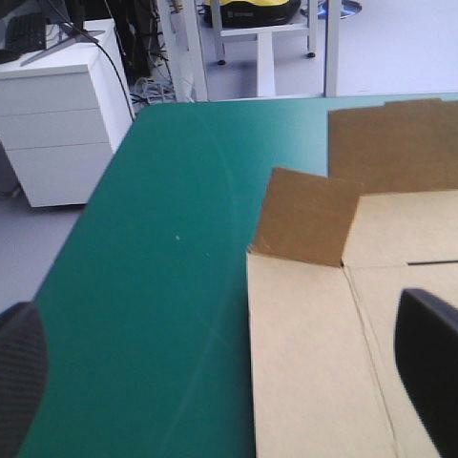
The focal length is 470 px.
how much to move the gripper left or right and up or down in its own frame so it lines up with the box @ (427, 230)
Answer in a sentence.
Move 22 centimetres to the right and 12 centimetres down.
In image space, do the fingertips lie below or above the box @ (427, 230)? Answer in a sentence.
In the 2D image, the fingertips are below the box @ (427, 230).
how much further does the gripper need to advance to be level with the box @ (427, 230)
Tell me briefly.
Looks like 34 centimetres.
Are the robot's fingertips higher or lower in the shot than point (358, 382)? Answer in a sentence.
In the shot, the robot's fingertips appear higher than point (358, 382).
